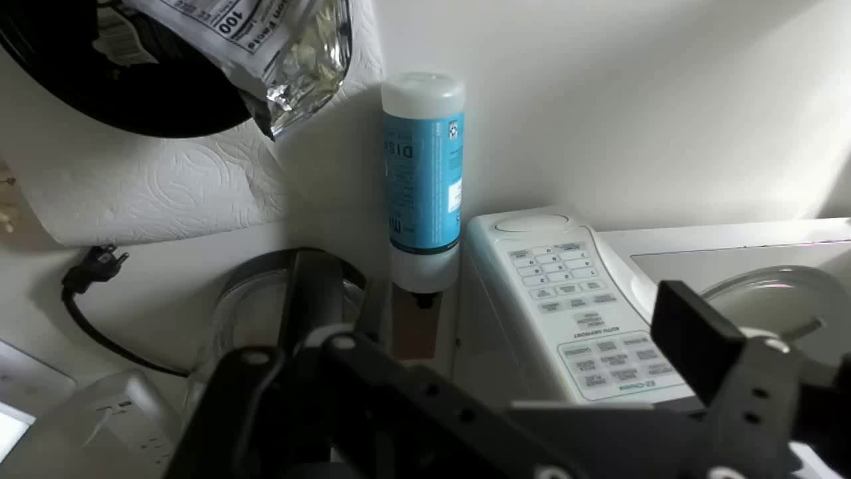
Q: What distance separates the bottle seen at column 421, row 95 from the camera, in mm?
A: approx. 342 millimeters
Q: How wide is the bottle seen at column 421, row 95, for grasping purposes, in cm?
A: approx. 6 centimeters
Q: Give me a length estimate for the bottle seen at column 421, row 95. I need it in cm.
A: approx. 20 centimeters
